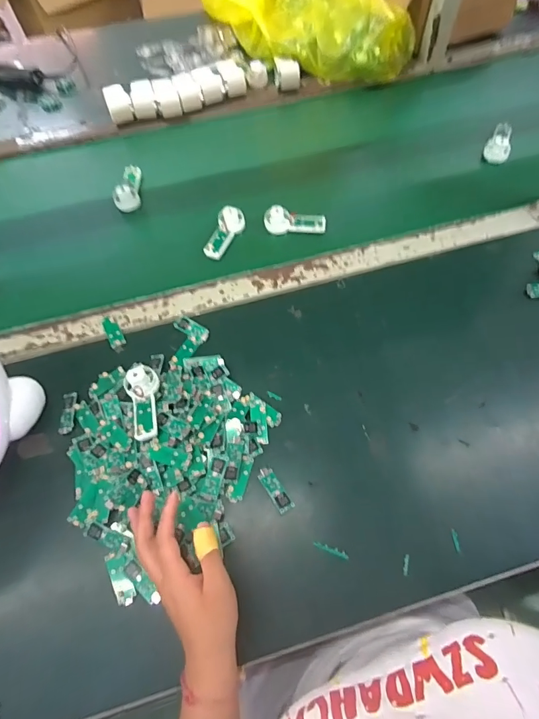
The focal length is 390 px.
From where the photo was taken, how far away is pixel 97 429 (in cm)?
46.8

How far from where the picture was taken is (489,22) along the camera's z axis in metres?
0.834

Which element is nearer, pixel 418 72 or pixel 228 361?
pixel 228 361

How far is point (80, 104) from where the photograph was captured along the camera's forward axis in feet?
2.583

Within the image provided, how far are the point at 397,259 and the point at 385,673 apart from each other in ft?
1.632

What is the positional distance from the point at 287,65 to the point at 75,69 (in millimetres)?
468

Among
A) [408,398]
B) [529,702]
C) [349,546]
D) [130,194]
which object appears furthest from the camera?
[130,194]

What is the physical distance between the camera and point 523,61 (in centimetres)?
86.2

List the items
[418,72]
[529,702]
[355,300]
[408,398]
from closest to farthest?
[529,702], [408,398], [355,300], [418,72]

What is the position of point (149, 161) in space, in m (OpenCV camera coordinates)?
(-0.238, -0.394, 0.785)

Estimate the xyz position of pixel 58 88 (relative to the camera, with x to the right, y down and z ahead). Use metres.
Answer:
(-0.445, -0.572, 0.833)

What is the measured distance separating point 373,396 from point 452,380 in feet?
0.331

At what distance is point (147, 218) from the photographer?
67.6 cm

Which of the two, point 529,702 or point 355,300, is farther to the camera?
point 355,300

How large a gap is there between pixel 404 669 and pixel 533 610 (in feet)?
3.194

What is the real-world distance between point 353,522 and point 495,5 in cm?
105.3

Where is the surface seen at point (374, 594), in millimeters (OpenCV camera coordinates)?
(106, 238, 400)

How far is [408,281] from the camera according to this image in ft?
1.849

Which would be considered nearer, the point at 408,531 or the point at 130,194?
the point at 408,531

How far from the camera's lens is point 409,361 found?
504 millimetres

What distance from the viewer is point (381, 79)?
0.825m

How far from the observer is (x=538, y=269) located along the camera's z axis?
56.2cm

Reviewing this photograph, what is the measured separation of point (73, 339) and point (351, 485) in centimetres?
41.2
